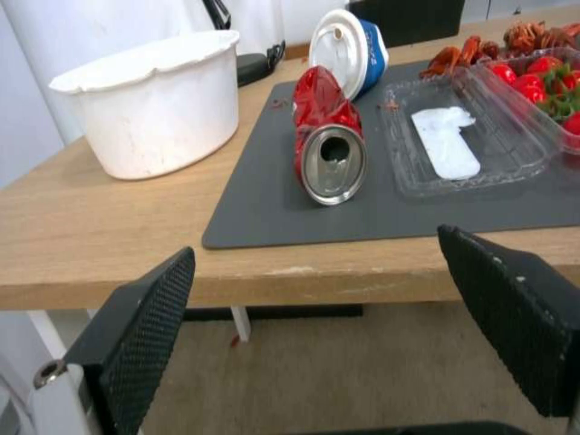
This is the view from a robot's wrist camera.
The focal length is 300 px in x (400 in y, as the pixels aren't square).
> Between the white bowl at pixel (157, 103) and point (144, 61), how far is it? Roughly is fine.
196 millimeters
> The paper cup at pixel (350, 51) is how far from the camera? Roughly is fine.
367 millimeters
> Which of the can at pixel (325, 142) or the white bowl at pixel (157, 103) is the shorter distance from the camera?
the can
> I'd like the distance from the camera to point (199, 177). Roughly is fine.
344 millimeters
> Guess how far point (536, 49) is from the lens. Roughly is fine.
375 millimeters
